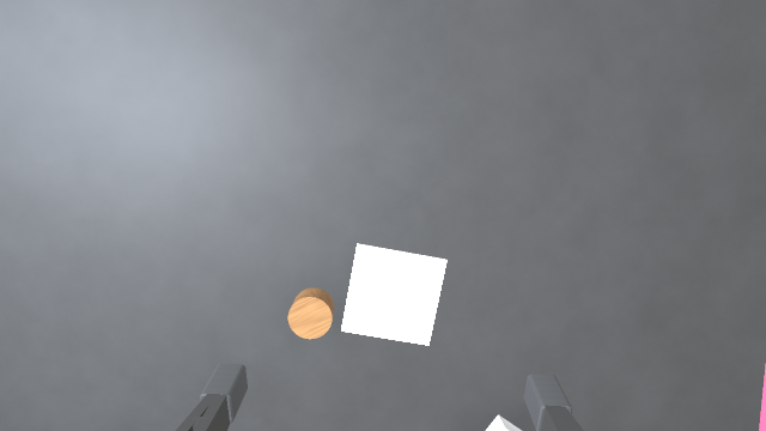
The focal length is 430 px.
<question>Distance and direction, both horizontal and vertical, from the gripper's aim to the spot at pixel <16, 165>? [inches] Number only. Use signs: + is right and down.</question>
<answer>[-13.5, -0.5]</answer>
<question>my fingertips and the tile located at <393, 295>, less than 5.7 inches apart? (yes/no)</question>
<answer>No.</answer>
<question>What's the straight-line gap from fingertip to the cylinder located at <311, 313>? [inches] Number only.</question>
<answer>10.1</answer>
